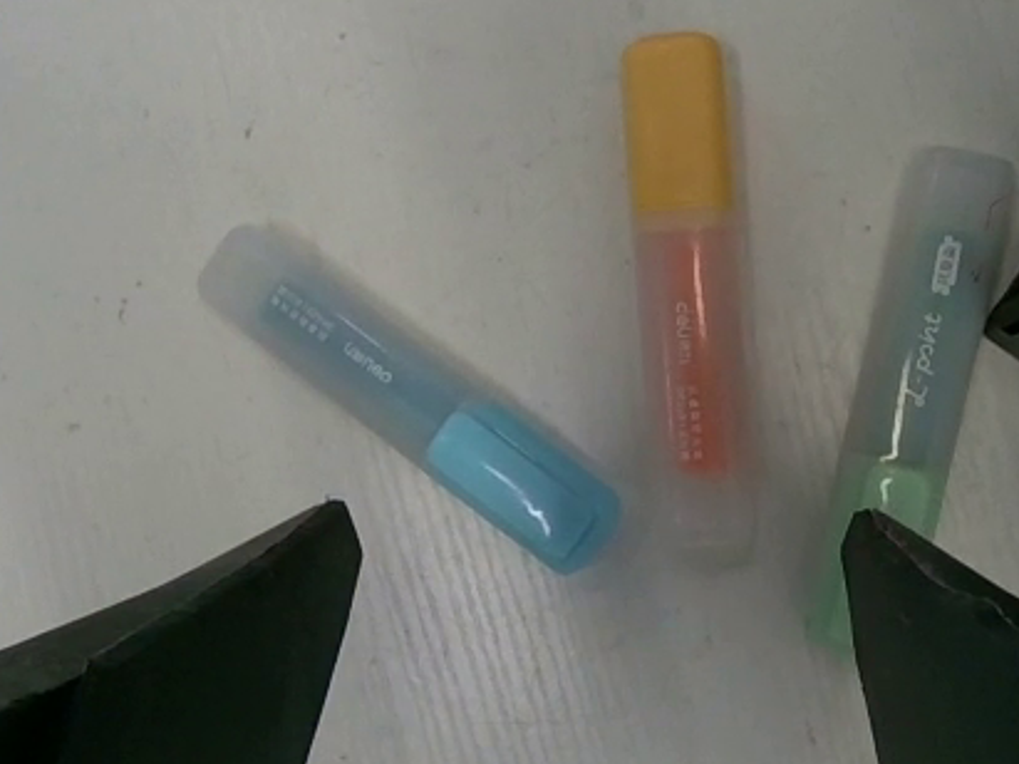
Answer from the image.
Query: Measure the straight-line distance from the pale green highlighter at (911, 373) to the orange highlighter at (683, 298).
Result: 54 millimeters
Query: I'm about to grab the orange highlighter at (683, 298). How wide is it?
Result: 23 millimeters
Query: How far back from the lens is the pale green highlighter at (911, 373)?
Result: 218 millimeters
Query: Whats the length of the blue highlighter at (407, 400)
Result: 120 millimeters
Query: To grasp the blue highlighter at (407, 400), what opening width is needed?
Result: 24 millimeters
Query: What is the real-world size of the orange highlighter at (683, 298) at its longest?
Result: 123 millimeters
